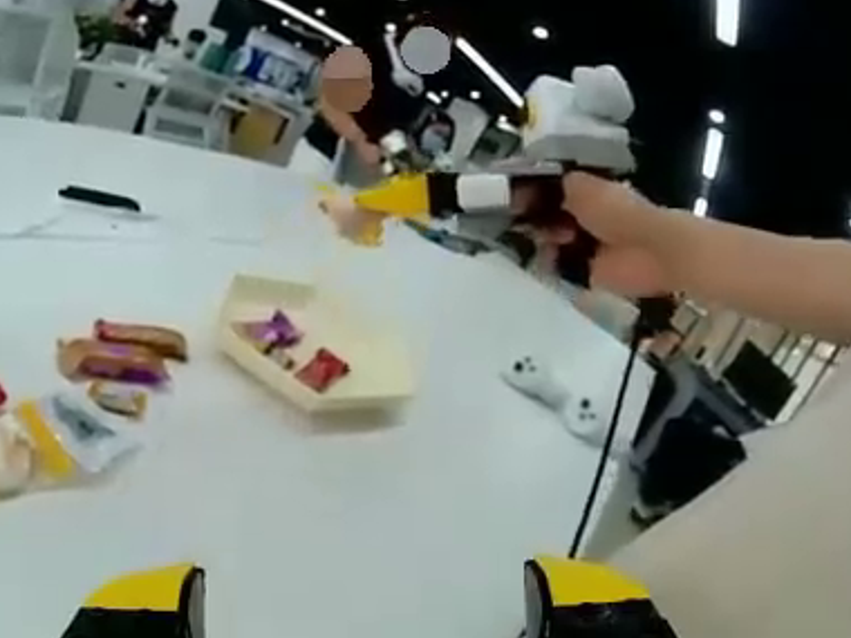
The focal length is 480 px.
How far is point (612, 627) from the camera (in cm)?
7.1
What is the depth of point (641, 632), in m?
0.067
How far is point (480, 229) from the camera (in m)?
0.298
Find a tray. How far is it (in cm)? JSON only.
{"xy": [377, 343], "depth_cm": 53.4}
